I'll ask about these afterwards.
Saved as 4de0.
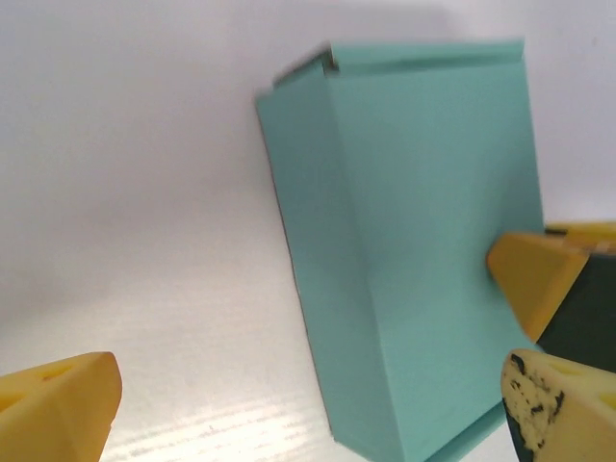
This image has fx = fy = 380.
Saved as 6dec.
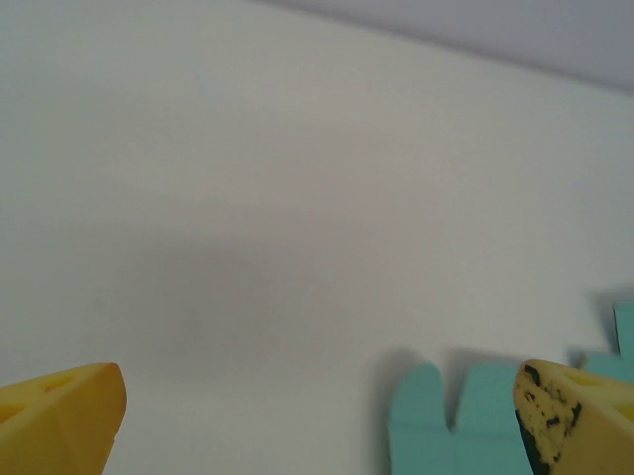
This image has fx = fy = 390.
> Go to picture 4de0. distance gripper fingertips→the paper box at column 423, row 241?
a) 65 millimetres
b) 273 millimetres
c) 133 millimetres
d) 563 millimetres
a) 65 millimetres
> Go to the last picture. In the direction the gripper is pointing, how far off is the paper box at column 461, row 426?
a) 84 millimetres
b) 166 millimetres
a) 84 millimetres
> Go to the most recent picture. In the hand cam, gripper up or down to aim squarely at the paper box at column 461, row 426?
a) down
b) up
a) down
